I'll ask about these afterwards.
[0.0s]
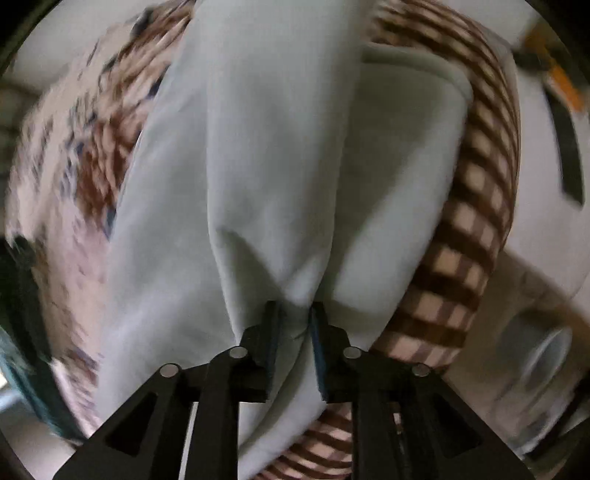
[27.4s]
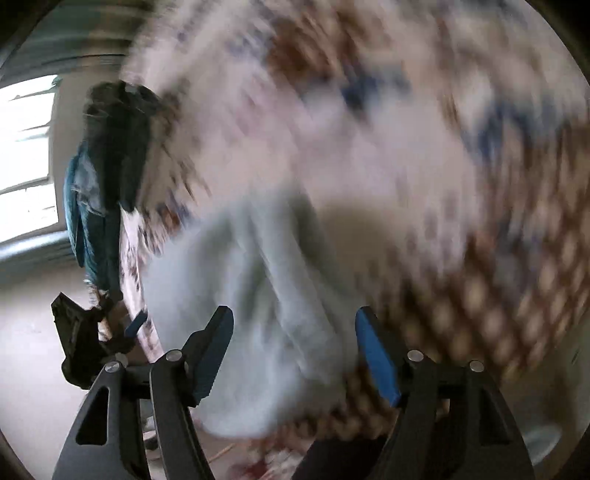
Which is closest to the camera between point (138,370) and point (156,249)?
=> point (138,370)
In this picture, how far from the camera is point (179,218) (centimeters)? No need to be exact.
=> about 41 cm
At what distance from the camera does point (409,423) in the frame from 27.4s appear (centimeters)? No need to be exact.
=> about 4 cm
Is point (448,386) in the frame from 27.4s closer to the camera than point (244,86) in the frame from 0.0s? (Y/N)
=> Y
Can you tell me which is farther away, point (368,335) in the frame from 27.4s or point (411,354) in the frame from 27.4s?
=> point (368,335) in the frame from 27.4s
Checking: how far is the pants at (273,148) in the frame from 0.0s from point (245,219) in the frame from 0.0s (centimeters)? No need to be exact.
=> about 3 cm
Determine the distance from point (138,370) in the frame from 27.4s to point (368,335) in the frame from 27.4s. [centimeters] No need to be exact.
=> about 10 cm
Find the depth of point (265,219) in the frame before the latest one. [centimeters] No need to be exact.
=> about 10 cm
